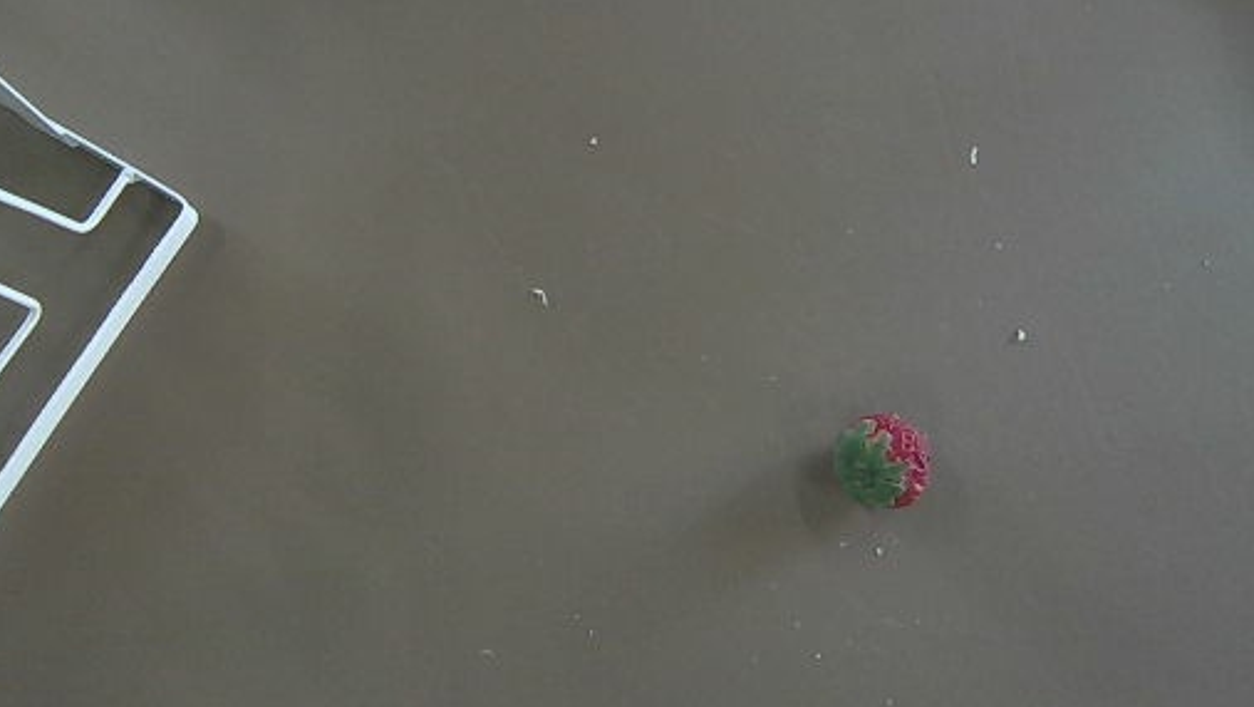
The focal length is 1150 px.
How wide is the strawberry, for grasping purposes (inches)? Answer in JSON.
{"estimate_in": 1.2}

